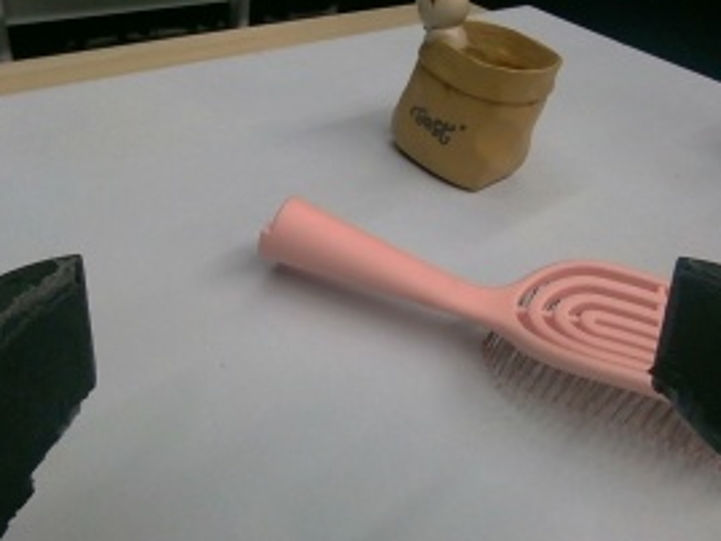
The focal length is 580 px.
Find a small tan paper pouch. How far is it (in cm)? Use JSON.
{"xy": [473, 97], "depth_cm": 31.6}
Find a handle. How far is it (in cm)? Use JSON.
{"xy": [312, 242], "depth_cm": 24.7}
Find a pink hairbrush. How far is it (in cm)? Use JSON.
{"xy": [574, 314], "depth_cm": 23.7}
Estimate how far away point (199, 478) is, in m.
0.19
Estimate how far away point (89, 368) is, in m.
0.09
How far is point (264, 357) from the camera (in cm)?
23.2
